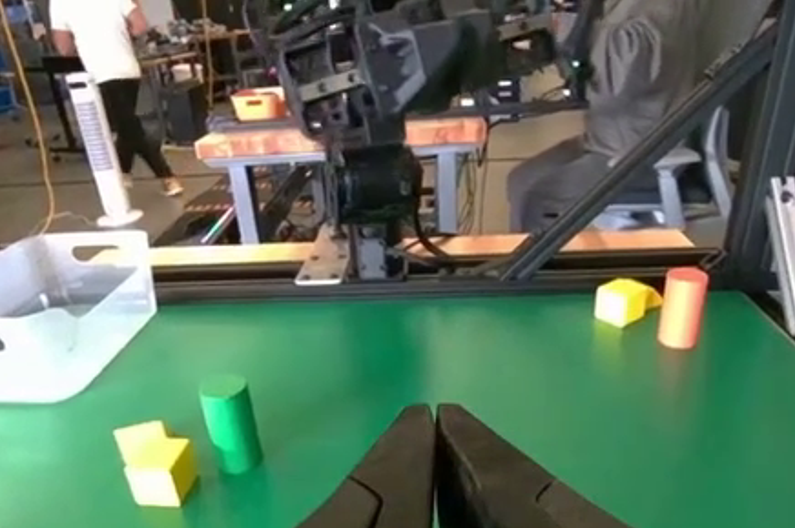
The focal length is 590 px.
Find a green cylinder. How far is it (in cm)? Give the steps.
Position in the image: (227, 406)
Opposite edges: (220, 377), (241, 472)
Apparent span = sqrt((241 - 220)^2 + (472 - 377)^2) = 97 px
True span: about 6.5 cm
Depth = focal length * true span / apparent span = 590 * 6.5 / 97 = 39.5 cm
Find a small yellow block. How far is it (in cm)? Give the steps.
Position in the image: (624, 297)
Opposite edges: (595, 316), (648, 287)
Apparent span = sqrt((648 - 595)^2 + (316 - 287)^2) = 60 px
True span: about 5.2 cm
Depth = focal length * true span / apparent span = 590 * 5.2 / 60 = 51.1 cm
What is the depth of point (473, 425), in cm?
9.5
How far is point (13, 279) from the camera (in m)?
0.578
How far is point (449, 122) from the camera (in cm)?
155.3
